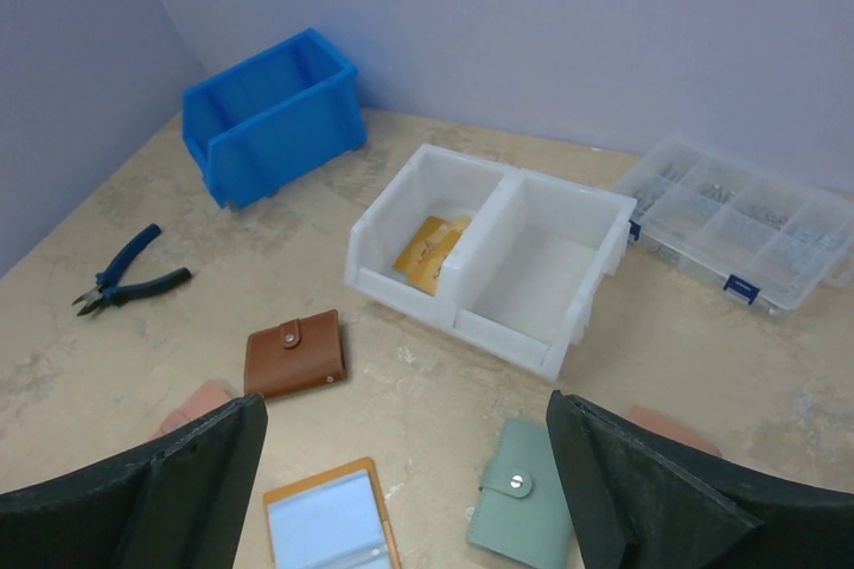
- Is the brown wallet seen at (294, 362) down or up from the green wallet seen at (521, 522) as it appears in the image?
- up
- Should the brown wallet seen at (294, 362) be moved right or left so that it lands in the horizontal middle of the photo?
- right
- which way does the green wallet seen at (521, 522) need to move to get to the brown wallet seen at (294, 362)? left or right?
- left
- Is the brown wallet seen at (294, 362) narrow enough to fit in a gripper that opens to 23 centimetres?
- yes
